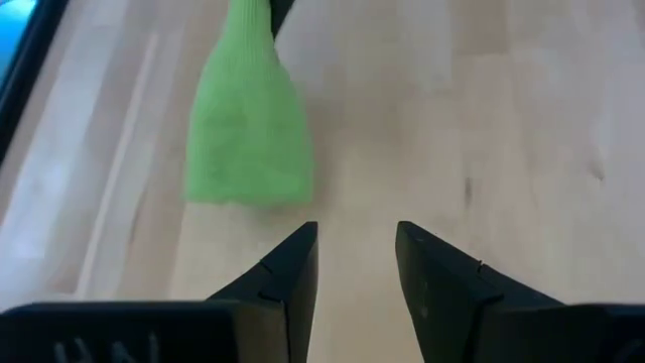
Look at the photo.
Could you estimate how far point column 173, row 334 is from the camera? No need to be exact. The camera is 3 cm from point column 173, row 334.
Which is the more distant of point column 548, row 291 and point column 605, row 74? It's point column 605, row 74.
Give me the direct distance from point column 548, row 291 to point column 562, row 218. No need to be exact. About 5 cm, straight-line.
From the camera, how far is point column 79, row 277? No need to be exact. 29 cm, roughly.
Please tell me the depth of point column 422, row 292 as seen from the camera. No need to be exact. The camera is 8 cm from point column 422, row 292.
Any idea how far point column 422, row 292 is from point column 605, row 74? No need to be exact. Best guess: 29 cm.
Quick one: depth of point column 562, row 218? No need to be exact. Around 23 cm.
